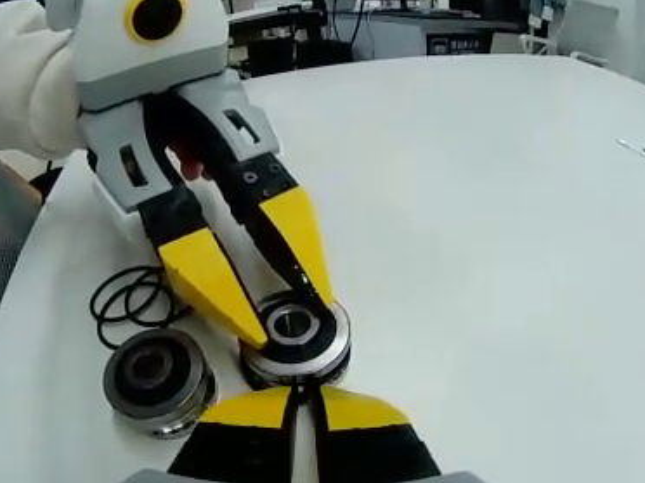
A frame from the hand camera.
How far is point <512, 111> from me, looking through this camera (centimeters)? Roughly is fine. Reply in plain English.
The camera is separated from point <512, 111> by 37 centimeters.
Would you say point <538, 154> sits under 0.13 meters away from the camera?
nope
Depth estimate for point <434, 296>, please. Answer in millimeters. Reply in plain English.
From the lens, point <434, 296> is about 163 millimeters away.
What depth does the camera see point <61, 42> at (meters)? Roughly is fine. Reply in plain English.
From where the picture was taken, point <61, 42> is about 0.17 meters away.
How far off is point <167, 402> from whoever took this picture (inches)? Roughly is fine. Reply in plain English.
Looking through the camera, point <167, 402> is about 4 inches away.
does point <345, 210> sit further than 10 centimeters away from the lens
yep
